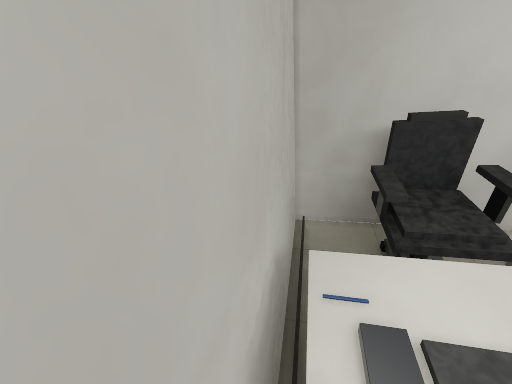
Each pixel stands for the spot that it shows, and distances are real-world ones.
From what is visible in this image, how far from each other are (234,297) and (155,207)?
28.5cm

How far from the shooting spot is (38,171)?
0.110 metres

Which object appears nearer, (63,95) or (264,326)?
(63,95)

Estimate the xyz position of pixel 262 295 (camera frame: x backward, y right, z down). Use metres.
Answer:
(-0.672, 0.019, 0.304)

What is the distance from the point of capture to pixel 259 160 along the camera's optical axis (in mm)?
586

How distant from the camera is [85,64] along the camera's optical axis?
5.17 inches

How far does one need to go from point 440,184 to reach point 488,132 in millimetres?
509

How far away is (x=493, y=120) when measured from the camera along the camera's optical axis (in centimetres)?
149.1

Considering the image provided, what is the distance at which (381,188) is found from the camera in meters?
1.219

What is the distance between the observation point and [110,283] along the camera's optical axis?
15.2cm

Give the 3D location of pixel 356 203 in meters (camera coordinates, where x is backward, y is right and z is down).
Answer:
(-2.006, 0.883, 0.101)

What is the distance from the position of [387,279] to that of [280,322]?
2.251 ft

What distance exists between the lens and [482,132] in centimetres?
153.8

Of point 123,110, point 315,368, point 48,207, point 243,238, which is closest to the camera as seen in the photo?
point 48,207

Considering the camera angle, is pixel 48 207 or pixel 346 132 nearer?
pixel 48 207

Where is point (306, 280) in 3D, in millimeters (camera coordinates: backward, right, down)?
(-1618, 358, 627)

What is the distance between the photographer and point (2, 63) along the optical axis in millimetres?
96

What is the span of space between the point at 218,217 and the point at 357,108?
5.355 ft

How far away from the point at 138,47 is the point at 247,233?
381 mm

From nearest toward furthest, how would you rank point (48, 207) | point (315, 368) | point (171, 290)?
1. point (48, 207)
2. point (171, 290)
3. point (315, 368)

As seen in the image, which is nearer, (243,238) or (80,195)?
(80,195)

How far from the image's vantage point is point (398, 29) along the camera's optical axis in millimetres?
1360
